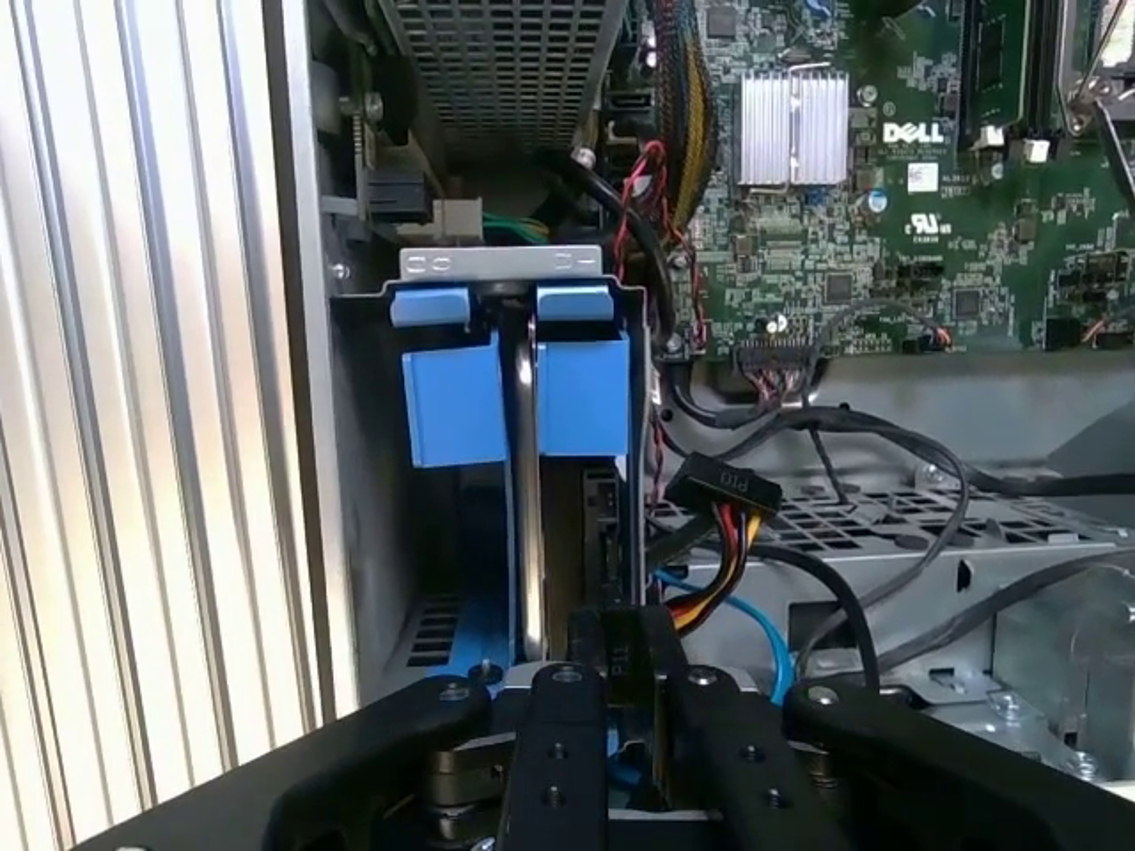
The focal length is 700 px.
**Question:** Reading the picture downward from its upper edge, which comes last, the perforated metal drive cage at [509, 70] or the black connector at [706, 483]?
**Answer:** The black connector

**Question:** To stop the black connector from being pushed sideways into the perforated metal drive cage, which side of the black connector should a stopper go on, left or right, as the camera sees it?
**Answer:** Left

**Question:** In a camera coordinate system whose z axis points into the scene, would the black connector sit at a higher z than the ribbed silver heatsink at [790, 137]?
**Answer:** No

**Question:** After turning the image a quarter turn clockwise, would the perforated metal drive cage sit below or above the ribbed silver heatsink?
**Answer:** Above

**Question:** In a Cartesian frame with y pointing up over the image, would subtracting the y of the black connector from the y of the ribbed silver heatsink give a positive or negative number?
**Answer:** Positive

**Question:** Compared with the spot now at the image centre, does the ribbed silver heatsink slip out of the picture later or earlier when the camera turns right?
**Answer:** Later

